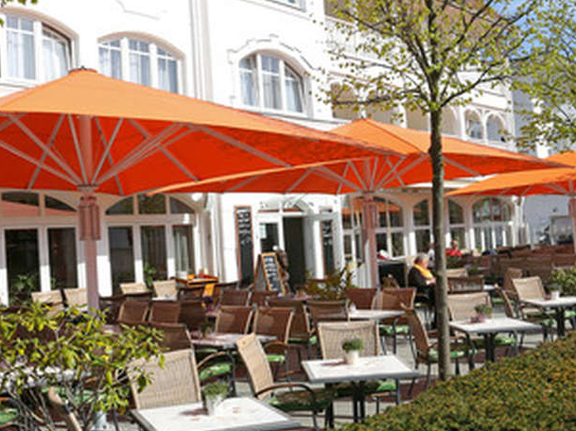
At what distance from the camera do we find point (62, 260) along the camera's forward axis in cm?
1522

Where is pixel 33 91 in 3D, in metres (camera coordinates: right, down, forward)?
(-2.17, -1.06, 6.43)

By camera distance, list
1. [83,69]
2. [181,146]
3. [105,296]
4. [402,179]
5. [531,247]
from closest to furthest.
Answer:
[83,69], [181,146], [402,179], [105,296], [531,247]

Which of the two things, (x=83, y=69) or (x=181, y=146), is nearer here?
(x=83, y=69)

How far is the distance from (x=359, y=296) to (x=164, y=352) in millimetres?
5333

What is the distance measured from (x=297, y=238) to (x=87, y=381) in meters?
15.5

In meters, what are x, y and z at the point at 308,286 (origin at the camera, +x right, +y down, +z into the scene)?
(0.34, 1.17, 12.57)

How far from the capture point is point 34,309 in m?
4.79

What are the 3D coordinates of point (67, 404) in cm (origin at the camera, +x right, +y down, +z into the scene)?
(-138, 118, 477)

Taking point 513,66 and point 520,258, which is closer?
point 513,66

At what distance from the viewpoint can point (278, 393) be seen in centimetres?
802

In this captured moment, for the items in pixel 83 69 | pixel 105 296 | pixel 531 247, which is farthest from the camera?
pixel 531 247

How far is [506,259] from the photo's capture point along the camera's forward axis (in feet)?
55.8

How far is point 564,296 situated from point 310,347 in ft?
15.5

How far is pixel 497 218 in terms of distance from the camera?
30266 millimetres

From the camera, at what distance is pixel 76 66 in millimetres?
15138

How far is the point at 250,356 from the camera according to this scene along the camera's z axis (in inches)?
259

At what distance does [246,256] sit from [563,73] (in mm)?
8369

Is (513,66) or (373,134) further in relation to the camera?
(373,134)

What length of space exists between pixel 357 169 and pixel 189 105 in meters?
5.29

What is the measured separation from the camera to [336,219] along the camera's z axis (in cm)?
2094

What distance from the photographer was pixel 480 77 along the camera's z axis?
8.54 meters

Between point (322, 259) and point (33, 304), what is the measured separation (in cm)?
1620
